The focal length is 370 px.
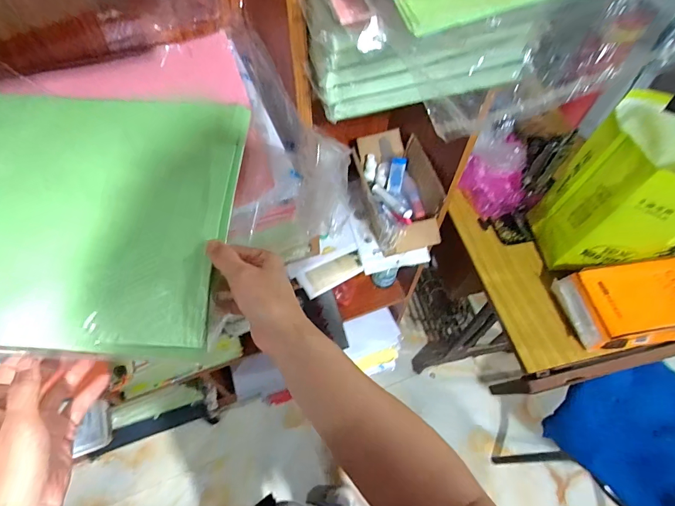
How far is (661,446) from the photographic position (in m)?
0.844

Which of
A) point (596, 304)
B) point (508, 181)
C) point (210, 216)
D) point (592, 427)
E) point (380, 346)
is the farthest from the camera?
point (380, 346)

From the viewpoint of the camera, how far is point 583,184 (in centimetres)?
67.2

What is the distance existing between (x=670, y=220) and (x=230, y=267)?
672 millimetres

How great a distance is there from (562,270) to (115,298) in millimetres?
741

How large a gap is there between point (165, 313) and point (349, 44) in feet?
0.944

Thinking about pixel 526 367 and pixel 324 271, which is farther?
pixel 324 271

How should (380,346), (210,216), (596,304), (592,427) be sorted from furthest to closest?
(380,346) → (592,427) → (596,304) → (210,216)

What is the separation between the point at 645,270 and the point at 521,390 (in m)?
0.325

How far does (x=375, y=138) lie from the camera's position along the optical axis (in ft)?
2.576

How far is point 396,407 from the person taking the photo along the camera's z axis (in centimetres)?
30.6

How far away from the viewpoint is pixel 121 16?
53.0 centimetres

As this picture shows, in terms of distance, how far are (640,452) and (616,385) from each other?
0.152 metres

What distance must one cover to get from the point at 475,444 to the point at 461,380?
0.214 m

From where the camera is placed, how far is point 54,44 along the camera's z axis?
52.1cm

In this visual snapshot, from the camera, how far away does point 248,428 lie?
130.2 centimetres

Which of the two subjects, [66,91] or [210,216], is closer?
[210,216]

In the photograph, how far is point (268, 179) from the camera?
410 millimetres

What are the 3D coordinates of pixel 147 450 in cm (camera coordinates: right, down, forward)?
(-64.3, 66.7, 125.7)

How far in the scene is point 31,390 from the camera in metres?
0.300

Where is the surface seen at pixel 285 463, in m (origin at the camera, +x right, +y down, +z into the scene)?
(-0.172, 0.701, 1.239)

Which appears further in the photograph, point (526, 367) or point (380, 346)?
point (380, 346)

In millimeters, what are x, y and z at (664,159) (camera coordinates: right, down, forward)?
(656, -187, 757)
